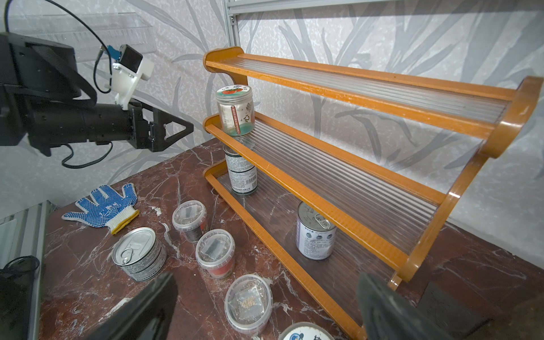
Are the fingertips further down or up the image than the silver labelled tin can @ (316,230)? The fingertips are further down in the image.
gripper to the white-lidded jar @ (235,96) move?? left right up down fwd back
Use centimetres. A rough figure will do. The white-lidded jar @ (235,96) is 7 cm left, 4 cm up and 37 cm forward.
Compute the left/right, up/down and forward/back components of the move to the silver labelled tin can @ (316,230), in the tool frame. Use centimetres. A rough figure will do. Measured from the fingertips in the tool frame, the silver labelled tin can @ (316,230) lies 8 cm right, 14 cm down and 18 cm forward.
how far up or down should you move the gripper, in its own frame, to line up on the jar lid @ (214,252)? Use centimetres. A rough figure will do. For the arm to point straight at the jar lid @ (214,252), its up/down shift in the tool frame is 19 cm down.
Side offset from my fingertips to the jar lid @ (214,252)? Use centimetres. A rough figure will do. 9 cm left, approximately.
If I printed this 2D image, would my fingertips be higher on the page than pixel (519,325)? Yes.
